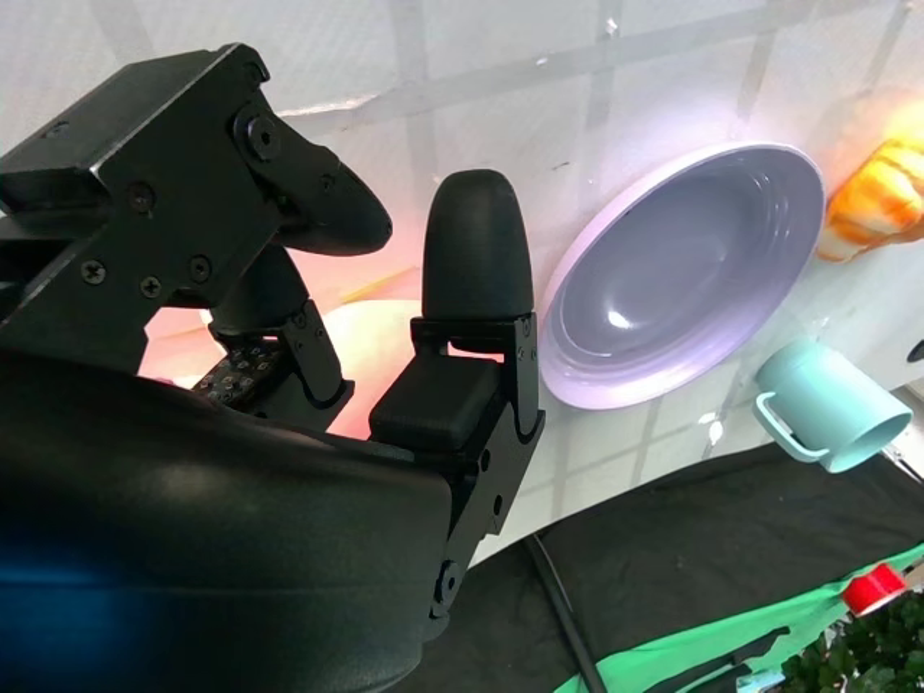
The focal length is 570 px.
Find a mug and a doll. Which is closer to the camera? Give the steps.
Mug: at (829, 404), depth ≈ 44.5 cm
Doll: at (360, 325), depth ≈ 28.0 cm
Comparison: 28.0 < 44.5
Closer: doll
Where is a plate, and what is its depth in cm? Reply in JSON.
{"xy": [685, 273], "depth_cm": 36.6}
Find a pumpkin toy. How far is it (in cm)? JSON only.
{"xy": [872, 195], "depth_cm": 34.1}
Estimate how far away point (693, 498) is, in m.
0.883
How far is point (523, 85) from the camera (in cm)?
24.5
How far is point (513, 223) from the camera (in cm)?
13.8
